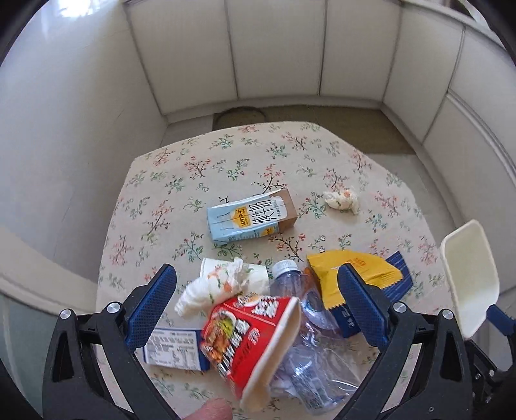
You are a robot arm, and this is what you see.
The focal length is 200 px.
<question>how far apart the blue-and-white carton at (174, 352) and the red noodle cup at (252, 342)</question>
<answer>The estimated distance from the red noodle cup at (252, 342) to the blue-and-white carton at (174, 352) is 13.8 centimeters.</answer>
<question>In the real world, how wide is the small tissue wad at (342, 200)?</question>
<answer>The estimated width of the small tissue wad at (342, 200) is 3.3 centimeters.</answer>
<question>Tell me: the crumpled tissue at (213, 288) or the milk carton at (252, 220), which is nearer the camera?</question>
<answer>In this photo, of the crumpled tissue at (213, 288) and the milk carton at (252, 220), the one closer to the camera is the crumpled tissue.</answer>
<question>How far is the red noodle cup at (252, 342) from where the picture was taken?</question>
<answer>The red noodle cup at (252, 342) is at a depth of 13.1 centimeters.</answer>
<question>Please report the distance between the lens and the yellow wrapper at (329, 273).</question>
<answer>Seen from the camera, the yellow wrapper at (329, 273) lies at a depth of 18.1 centimeters.</answer>
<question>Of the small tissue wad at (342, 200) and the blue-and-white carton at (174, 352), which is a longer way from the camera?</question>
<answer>Between the small tissue wad at (342, 200) and the blue-and-white carton at (174, 352), the one lying at greater depth is the small tissue wad.</answer>
